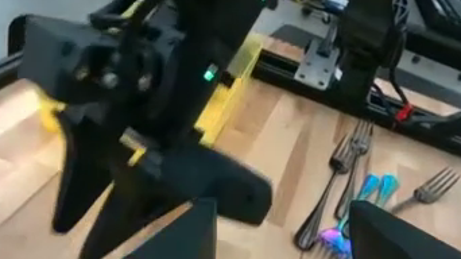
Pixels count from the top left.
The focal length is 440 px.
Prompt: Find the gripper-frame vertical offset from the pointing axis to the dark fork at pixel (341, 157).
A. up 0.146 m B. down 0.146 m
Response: B.

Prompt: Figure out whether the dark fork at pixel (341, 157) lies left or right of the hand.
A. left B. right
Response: B.

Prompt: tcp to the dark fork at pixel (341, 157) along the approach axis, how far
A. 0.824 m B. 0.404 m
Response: B.

